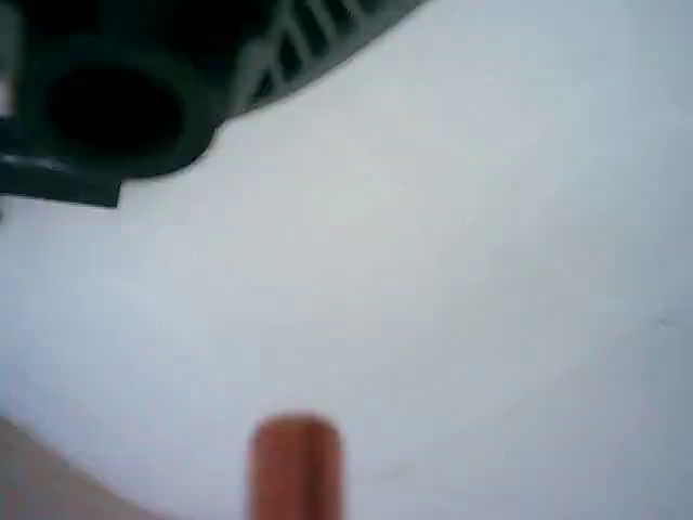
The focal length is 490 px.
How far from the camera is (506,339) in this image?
0.19m

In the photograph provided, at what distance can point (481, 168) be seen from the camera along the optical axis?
24.9cm

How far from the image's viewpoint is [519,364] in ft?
0.62

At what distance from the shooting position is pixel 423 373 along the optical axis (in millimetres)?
193

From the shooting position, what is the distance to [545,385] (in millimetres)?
187

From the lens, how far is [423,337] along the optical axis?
0.627 feet

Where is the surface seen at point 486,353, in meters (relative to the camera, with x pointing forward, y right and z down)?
(0.190, 0.050, 0.036)

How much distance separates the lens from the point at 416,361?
0.19m

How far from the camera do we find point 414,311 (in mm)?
192

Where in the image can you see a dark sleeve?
(108, 108)
